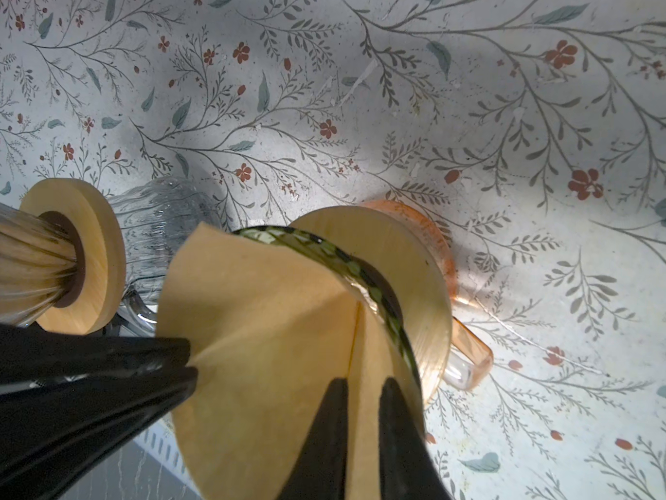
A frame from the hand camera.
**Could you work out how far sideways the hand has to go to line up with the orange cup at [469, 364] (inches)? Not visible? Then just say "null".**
It's 2.2 inches right.

